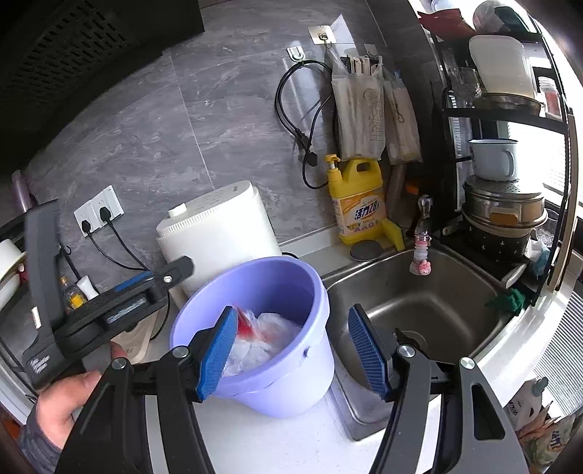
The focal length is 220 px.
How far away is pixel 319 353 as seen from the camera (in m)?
0.213

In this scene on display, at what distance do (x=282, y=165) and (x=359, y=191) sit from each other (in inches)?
7.77

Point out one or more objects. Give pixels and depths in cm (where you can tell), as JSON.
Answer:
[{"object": "steel sink", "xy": [418, 302], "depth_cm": 51.6}, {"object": "yellow detergent bottle", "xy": [359, 204], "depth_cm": 52.3}, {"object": "white bag", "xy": [269, 335], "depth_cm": 25.7}, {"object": "black dish rack", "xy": [507, 118]}]

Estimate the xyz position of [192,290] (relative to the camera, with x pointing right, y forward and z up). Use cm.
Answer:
(-17.3, 36.0, -7.0)

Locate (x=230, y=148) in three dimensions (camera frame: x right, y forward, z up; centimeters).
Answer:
(-14.4, 47.9, 24.0)

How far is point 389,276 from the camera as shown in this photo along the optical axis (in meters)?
0.525

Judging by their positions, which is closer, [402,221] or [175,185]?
[175,185]

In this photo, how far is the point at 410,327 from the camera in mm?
487

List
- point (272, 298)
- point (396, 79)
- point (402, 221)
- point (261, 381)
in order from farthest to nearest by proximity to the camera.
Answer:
1. point (402, 221)
2. point (396, 79)
3. point (272, 298)
4. point (261, 381)

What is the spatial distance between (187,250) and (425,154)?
0.593 metres

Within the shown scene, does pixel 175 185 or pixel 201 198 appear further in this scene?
pixel 175 185

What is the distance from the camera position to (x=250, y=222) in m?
0.342

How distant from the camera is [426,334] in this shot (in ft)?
1.473

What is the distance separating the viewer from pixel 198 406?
29.1 centimetres

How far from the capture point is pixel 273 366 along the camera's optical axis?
0.526 ft

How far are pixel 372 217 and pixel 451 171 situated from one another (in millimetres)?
254

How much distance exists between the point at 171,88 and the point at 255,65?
20.9 centimetres

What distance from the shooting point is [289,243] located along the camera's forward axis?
0.611 metres
